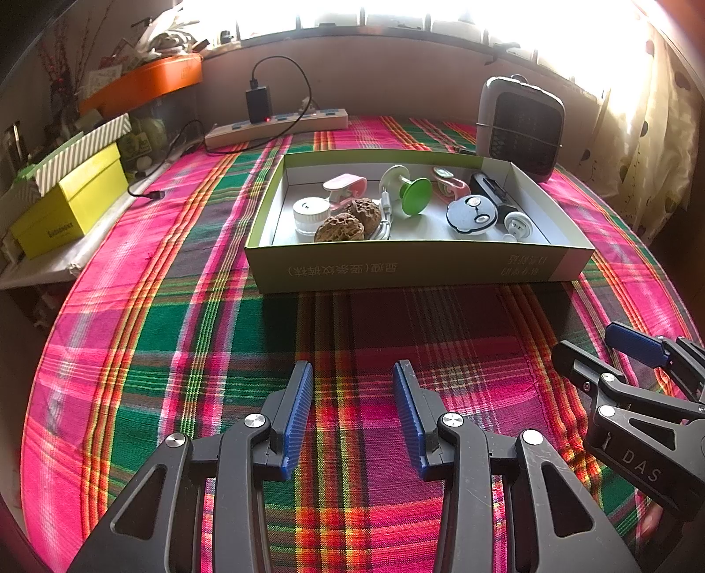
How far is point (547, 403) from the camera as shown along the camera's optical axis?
0.111m

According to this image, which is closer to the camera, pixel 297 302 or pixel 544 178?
pixel 297 302

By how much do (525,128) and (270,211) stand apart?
30.9 centimetres

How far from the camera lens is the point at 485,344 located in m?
0.137

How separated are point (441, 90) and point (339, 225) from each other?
1.790 feet

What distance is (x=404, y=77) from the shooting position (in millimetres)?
428

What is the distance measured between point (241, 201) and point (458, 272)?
0.208 meters

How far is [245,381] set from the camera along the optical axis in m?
0.125

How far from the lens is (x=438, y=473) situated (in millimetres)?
62

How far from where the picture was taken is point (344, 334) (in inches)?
5.62

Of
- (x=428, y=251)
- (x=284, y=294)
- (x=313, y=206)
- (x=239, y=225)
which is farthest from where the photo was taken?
(x=239, y=225)

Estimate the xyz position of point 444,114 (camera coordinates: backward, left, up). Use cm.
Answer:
(-48.3, -21.0, 41.8)

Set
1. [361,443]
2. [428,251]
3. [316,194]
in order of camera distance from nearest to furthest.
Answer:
[361,443] < [428,251] < [316,194]

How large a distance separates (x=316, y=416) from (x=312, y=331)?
0.047 meters

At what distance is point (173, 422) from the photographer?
0.107m

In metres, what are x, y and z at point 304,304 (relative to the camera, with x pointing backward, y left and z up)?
(-0.156, 0.028, -0.003)

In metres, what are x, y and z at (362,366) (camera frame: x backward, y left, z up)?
(-0.131, -0.005, -0.033)

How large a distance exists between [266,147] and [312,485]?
415 millimetres

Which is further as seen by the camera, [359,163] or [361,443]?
[359,163]

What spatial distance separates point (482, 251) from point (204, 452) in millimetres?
157

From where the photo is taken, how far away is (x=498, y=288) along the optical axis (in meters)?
0.162

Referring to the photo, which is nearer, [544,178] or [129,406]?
[129,406]

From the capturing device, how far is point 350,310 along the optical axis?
153 mm
